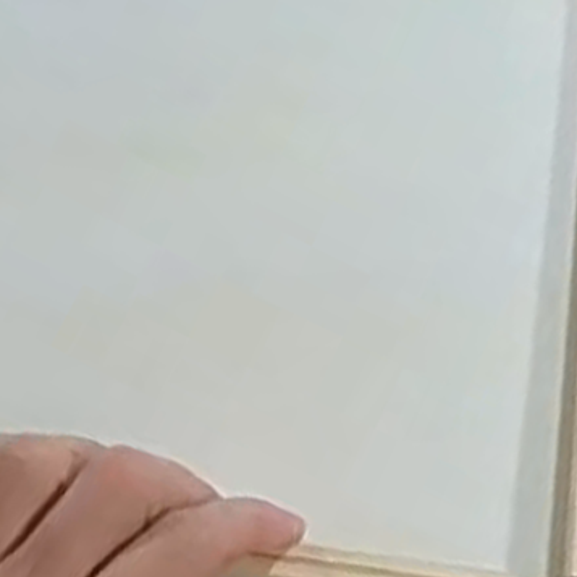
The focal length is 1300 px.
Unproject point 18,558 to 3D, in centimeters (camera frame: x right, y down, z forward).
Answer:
(-6.6, 6.6, 33.2)

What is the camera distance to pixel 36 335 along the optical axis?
0.457 meters

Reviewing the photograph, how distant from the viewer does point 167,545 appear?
32.6 centimetres

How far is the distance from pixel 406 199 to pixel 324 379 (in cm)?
7.3

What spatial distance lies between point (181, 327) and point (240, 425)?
41 mm

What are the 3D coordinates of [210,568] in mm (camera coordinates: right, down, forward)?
(-19, 69, 328)

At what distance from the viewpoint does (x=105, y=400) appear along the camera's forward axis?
453mm

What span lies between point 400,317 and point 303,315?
35 mm

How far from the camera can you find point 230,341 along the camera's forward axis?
459 millimetres

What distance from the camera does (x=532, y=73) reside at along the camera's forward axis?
498 mm

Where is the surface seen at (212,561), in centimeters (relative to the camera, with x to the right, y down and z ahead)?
(-1.8, 6.7, 32.9)

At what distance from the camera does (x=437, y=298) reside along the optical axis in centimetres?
44.9

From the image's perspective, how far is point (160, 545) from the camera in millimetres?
326

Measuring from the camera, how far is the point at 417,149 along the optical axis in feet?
1.584

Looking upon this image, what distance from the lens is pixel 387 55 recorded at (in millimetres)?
514
